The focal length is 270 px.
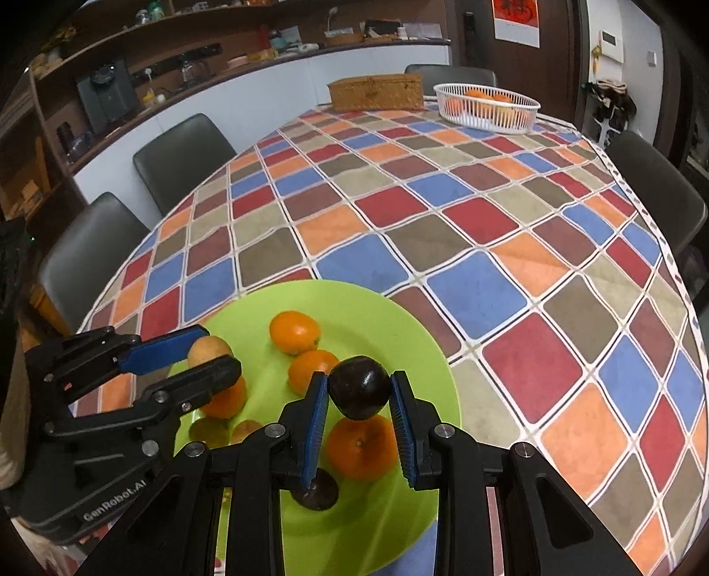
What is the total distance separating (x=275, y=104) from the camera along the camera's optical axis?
3.720 feet

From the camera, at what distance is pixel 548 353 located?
167 mm

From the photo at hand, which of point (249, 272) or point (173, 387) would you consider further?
point (249, 272)

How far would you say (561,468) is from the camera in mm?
117

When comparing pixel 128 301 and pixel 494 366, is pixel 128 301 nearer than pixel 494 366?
No

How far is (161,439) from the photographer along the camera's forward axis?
74 mm

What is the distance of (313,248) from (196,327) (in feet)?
0.51

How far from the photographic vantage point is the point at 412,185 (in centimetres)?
32.0

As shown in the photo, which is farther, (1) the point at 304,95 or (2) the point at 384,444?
(1) the point at 304,95

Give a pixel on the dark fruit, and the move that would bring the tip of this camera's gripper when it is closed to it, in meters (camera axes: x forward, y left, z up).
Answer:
[358,393], offset (-0.017, 0.001, -0.001)

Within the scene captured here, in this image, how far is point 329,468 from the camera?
0.14 metres

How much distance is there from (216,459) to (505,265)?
0.826 feet

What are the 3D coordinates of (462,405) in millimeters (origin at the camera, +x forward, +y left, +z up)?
(160, -67, -65)

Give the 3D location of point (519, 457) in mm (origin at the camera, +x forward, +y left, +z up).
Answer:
(62, -48, -46)

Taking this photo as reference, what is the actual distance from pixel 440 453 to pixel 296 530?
0.379 ft

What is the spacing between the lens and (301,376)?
16.2 centimetres

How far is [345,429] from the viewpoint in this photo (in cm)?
13.0

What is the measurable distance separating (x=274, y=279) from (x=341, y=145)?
33.9cm
